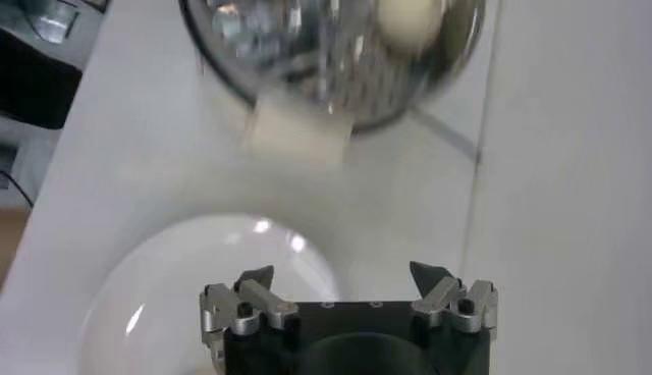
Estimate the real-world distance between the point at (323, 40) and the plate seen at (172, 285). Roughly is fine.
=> 34cm
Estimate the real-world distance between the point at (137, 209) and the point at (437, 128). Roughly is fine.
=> 46cm
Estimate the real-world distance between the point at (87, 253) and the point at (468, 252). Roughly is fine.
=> 54cm
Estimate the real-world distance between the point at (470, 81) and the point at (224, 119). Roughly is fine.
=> 43cm
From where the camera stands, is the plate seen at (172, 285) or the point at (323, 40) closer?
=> The point at (323, 40)
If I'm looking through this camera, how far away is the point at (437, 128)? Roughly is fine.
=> 56cm
